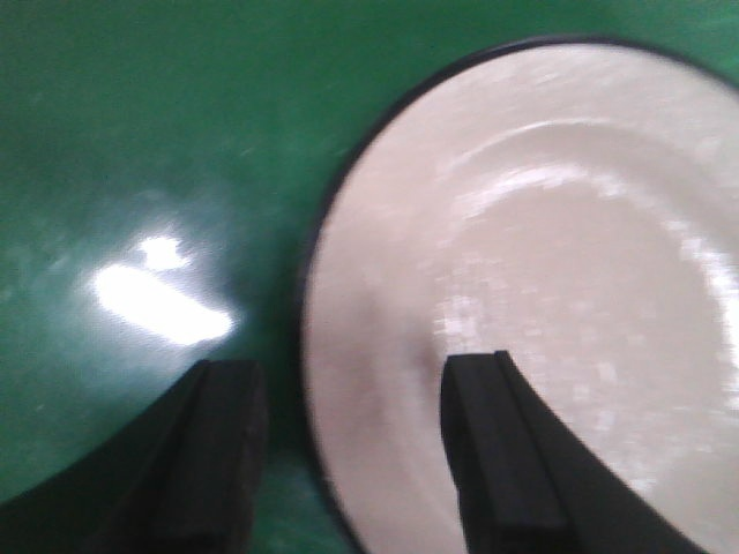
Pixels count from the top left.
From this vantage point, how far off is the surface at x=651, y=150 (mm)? The depth is 214 mm.
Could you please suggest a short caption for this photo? Pale dark-rimmed plate on green surface
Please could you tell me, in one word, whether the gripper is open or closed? Open
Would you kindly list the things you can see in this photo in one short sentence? A pale round plate with a dark rim, a shiny green surface with bright reflections, and two black gripper fingers are in view.
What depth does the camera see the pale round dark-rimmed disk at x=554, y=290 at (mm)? The pale round dark-rimmed disk at x=554, y=290 sits about 215 mm away.
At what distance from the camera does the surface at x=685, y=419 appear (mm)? I'd estimate 215 mm.
